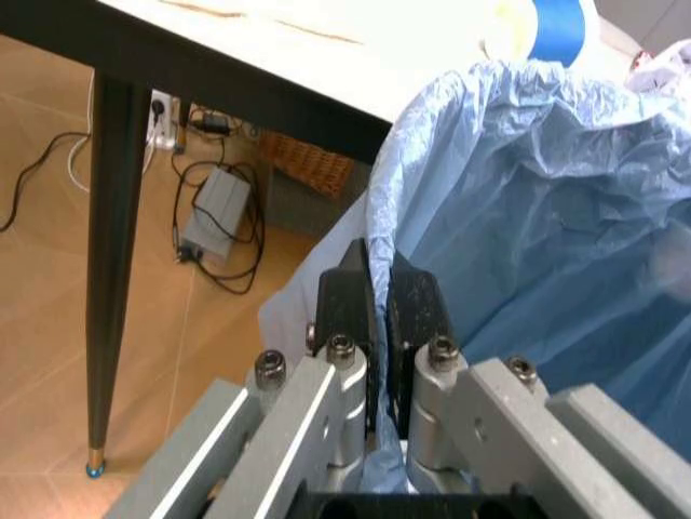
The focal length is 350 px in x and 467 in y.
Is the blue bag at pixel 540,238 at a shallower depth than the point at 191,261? Yep
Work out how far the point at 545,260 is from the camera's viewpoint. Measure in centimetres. 21.2 centimetres
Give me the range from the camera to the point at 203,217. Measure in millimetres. 1070 millimetres
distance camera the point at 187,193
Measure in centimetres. 113.9 centimetres
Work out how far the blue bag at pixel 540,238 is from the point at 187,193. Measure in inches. 44.8 inches
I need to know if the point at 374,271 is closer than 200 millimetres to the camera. Yep
